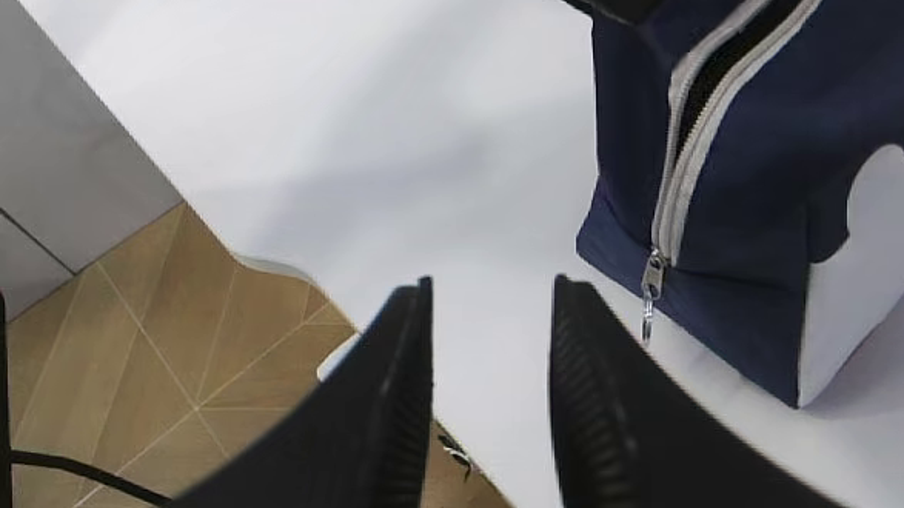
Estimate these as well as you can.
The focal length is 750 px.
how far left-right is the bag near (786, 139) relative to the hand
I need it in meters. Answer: 0.097 meters to the right
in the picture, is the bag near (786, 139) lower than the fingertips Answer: no
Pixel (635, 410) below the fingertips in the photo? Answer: yes
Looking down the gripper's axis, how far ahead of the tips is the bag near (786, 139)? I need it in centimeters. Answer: ~12.2 centimeters
